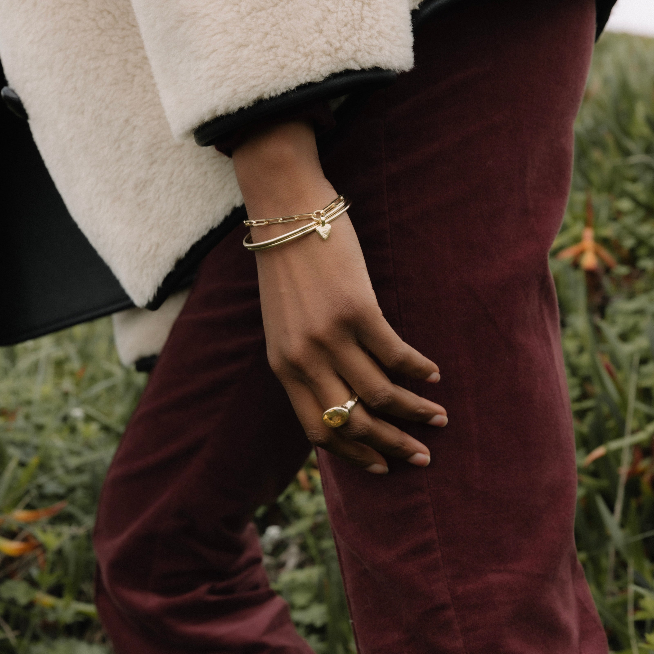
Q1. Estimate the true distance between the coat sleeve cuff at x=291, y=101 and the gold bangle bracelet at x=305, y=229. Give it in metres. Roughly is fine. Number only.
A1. 0.08

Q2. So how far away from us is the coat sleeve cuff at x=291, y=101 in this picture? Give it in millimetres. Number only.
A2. 567

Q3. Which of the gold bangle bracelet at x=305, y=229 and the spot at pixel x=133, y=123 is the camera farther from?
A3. spot at pixel x=133, y=123

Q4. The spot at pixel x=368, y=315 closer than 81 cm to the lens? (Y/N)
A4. Y

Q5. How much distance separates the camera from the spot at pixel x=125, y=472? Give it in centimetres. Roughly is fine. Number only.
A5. 84

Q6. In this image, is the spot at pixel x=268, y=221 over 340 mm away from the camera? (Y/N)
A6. Y

